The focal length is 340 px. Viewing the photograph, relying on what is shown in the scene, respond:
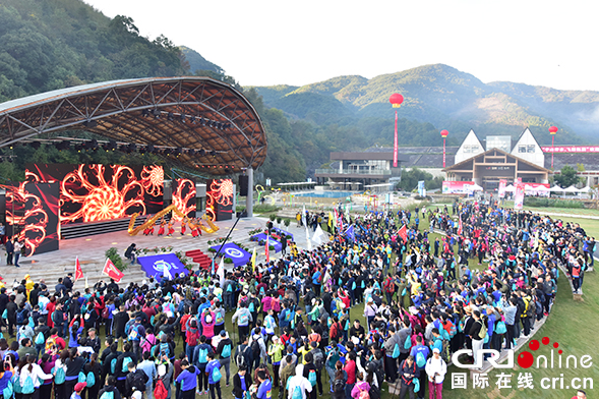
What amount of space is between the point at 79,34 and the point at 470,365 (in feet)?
217

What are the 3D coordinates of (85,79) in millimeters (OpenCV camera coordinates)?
(-28487, -15941, 45844)

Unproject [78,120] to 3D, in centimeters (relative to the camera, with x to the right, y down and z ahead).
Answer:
(-1059, -378, 1650)

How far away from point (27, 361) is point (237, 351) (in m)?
3.56

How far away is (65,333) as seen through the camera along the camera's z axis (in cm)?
945

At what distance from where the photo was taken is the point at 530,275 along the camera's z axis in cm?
1359

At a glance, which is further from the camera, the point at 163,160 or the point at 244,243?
the point at 163,160

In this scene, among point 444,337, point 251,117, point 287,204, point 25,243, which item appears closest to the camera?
point 444,337

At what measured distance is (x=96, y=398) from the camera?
6.60 m

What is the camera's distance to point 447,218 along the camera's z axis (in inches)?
1024

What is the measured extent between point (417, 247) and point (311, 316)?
1039 cm

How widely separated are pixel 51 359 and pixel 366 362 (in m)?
5.75

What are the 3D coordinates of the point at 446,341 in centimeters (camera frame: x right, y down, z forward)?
(339, 326, 787)

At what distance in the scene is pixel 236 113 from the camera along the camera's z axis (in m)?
25.5

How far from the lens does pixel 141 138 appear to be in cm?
2843

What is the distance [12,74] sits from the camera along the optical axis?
118 ft

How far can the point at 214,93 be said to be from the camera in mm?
21696

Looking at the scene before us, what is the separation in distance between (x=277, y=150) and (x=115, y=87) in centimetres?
5902

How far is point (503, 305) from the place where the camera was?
8657 mm

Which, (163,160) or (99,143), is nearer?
(99,143)

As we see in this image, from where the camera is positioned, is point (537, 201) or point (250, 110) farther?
point (537, 201)

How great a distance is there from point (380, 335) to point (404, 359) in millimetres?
649

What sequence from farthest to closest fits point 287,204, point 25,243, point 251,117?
point 287,204
point 251,117
point 25,243
